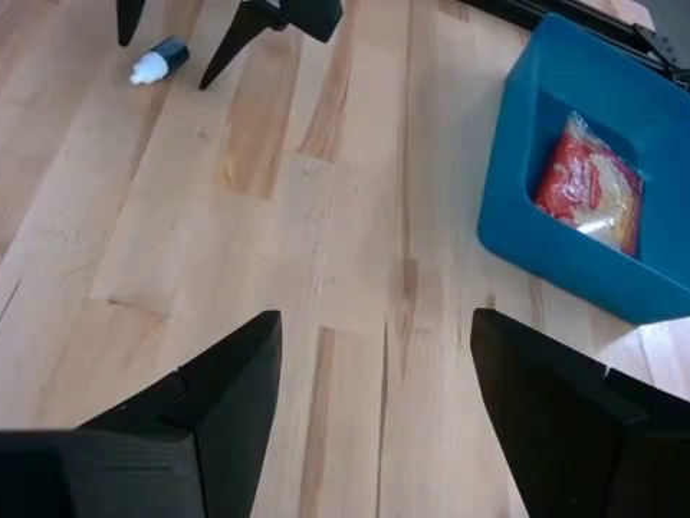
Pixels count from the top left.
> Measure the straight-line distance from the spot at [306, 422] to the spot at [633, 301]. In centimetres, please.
26.5 centimetres.
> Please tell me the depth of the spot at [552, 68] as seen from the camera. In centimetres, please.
46.8 centimetres.
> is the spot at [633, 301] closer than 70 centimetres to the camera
Yes.
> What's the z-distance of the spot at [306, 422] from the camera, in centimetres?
26.3 centimetres.
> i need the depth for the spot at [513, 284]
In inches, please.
14.2 inches.
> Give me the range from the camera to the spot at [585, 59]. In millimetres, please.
455 millimetres.
